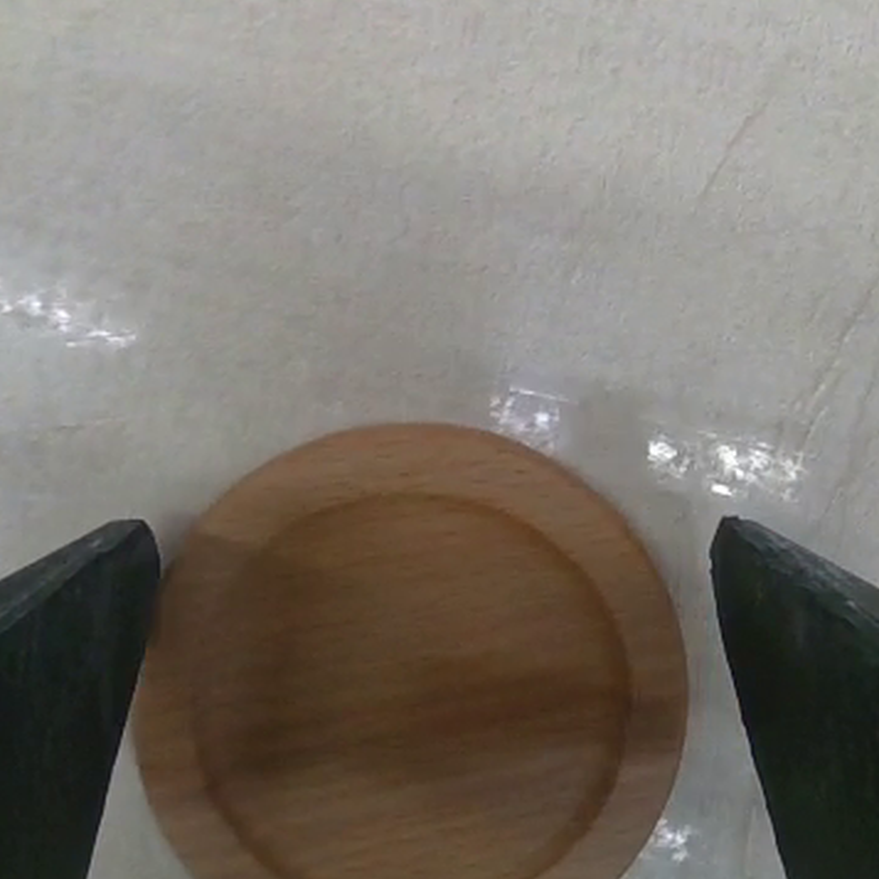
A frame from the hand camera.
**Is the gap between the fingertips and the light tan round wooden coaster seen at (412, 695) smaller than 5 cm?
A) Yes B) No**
A) Yes

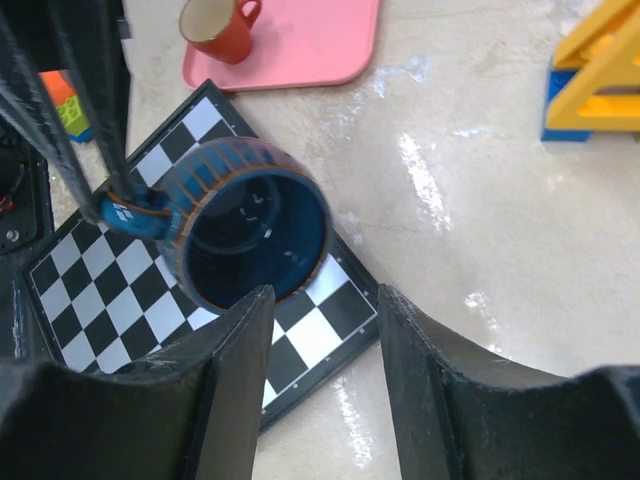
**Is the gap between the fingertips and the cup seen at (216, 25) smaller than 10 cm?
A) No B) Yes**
A) No

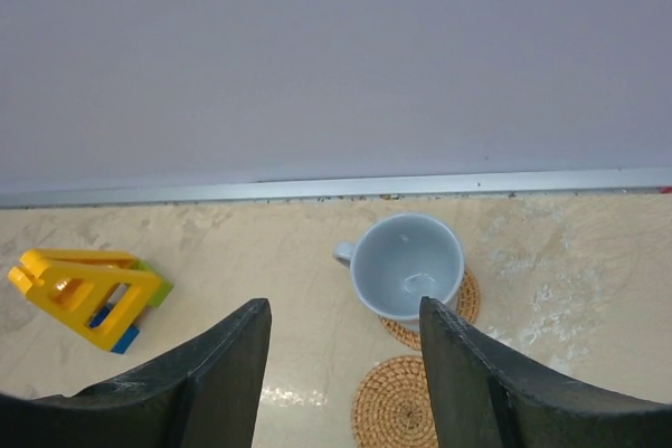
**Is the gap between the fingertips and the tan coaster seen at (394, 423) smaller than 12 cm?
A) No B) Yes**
A) No

